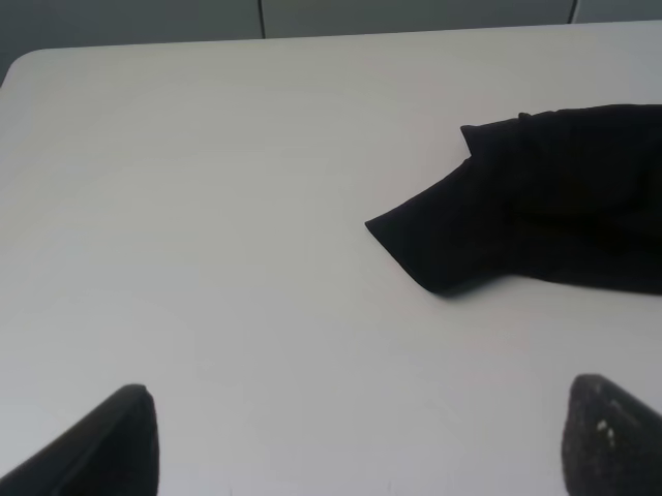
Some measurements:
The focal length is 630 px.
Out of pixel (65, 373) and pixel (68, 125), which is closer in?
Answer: pixel (65, 373)
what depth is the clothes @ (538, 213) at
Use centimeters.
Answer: 47.7 cm
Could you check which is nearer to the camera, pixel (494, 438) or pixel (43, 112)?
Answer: pixel (494, 438)
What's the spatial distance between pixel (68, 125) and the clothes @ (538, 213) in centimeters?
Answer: 41.6 cm
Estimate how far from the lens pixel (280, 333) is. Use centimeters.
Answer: 43.4 cm
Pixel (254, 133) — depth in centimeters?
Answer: 56.9 cm
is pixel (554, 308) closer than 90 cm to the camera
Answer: yes
